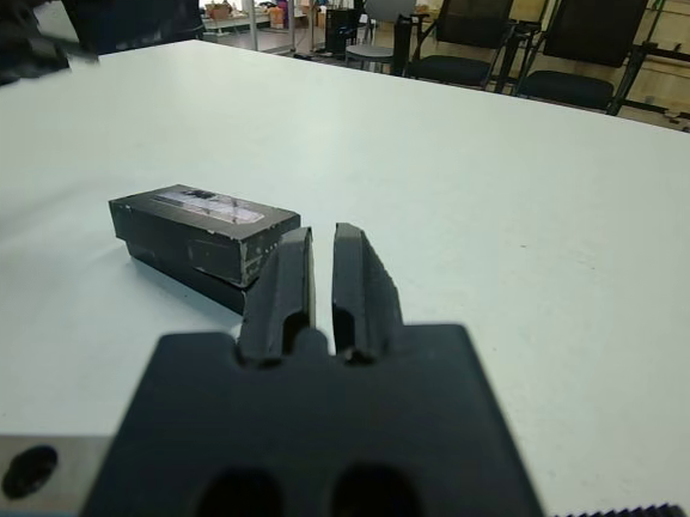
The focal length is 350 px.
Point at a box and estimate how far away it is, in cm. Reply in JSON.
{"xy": [209, 241], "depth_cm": 19.1}
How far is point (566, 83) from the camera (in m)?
1.787
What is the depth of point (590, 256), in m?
0.255
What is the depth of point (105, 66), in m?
0.662
